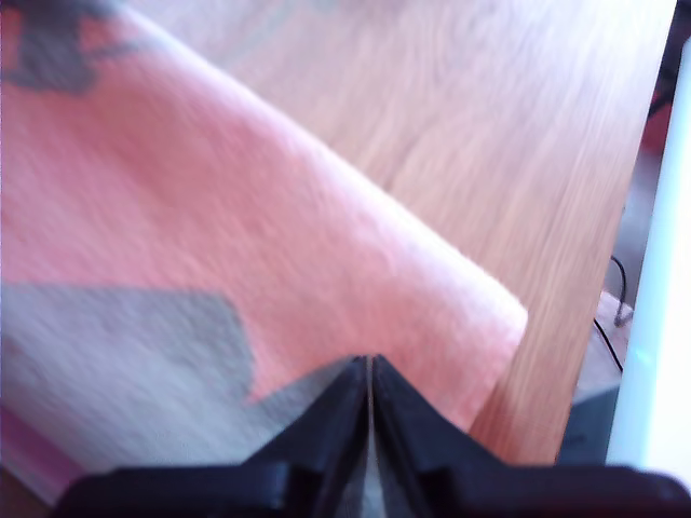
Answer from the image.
Relative to the camera, the spot at pixel (x=201, y=296) is deeper than the spot at pixel (x=352, y=468) by 3.5 centimetres.
From the camera's viewpoint, the farther of the spot at pixel (x=637, y=32) and the spot at pixel (x=672, y=186) is the spot at pixel (x=637, y=32).
The Euclidean distance from the spot at pixel (x=64, y=302) to the spot at pixel (x=637, y=32) measures 32.1 centimetres.
The z-distance from the camera to the spot at pixel (x=64, y=302) is 12.4 centimetres.
The z-distance from the camera to the spot at pixel (x=307, y=199) is 15.2 centimetres.
Going straight from the spot at pixel (x=201, y=296) to the spot at pixel (x=352, y=468) covers 6.3 centimetres.
The spot at pixel (x=503, y=452) has a depth from the camera of 15.4 centimetres.
The 3D distance between the spot at pixel (x=503, y=452) and the spot at pixel (x=307, y=199) comes to 10.1 centimetres.
